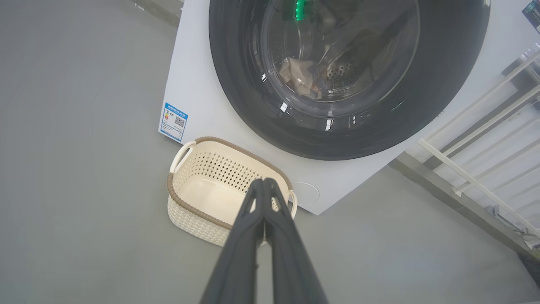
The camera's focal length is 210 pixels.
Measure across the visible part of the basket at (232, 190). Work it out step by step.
True span ≈ 23.2 cm
Opposite edges: (207, 241), (251, 153)
Apparent span = √((251 − 207)² + (241 − 153)²) = 98 px
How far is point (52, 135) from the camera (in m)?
0.450
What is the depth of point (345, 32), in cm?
41.4
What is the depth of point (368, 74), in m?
0.426
